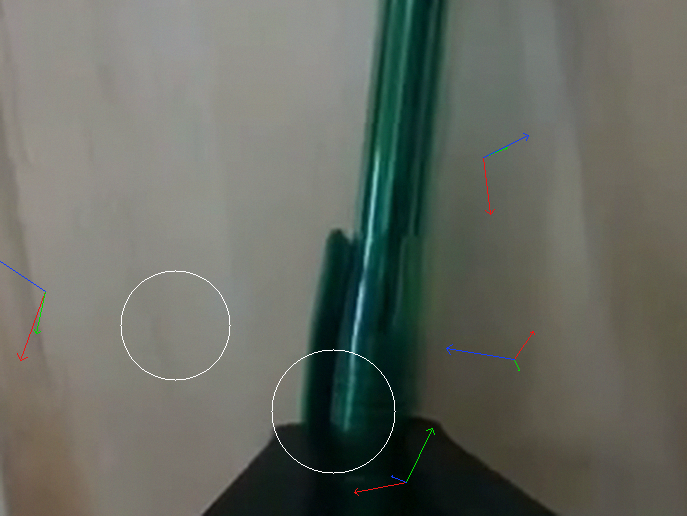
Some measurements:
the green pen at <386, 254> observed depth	9.2 centimetres
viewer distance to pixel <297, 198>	10.0 centimetres
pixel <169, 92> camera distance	10.3 centimetres
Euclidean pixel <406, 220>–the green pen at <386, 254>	0.5 centimetres
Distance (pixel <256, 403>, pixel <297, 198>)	2.7 centimetres
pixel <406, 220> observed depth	9.2 centimetres
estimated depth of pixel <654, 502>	9.3 centimetres
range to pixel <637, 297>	9.4 centimetres
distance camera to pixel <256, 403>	10.0 centimetres
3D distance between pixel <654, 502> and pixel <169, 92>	7.9 centimetres
